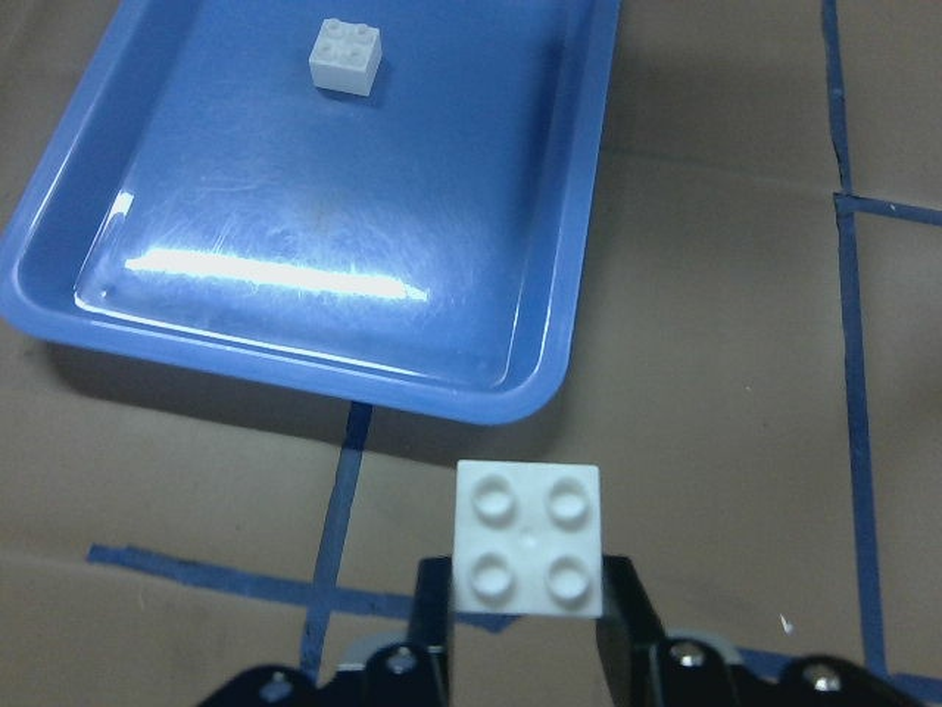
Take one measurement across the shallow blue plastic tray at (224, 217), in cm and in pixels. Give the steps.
Actual size ≈ 25.1 cm
Edges: (52, 139), (587, 217)
Size in pixels = √((587 - 52)² + (217 - 139)²) = 541 px
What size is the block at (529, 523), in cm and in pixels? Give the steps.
Actual size ≈ 3.1 cm
Edges: (526, 613), (532, 462)
Size in pixels = √((532 - 526)² + (613 - 462)²) = 151 px
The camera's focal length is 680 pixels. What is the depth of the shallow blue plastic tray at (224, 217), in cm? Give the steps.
Depth = focal length · actual size / size in pixels = 680 · 25.1 / 541 = 31.5 cm
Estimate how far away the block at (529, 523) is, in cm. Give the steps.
Depth = focal length · actual size / size in pixels = 680 · 3.1 / 151 = 14.0 cm
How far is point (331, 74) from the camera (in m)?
0.36
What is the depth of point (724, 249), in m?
0.35
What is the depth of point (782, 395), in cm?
32.1
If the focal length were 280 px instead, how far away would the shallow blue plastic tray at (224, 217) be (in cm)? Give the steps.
Depth = focal length · actual size / size in pixels = 280 · 25.1 / 541 = 13.0 cm
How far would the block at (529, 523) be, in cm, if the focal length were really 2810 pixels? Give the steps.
Depth = focal length · actual size / size in pixels = 2810 · 3.1 / 151 = 57.7 cm
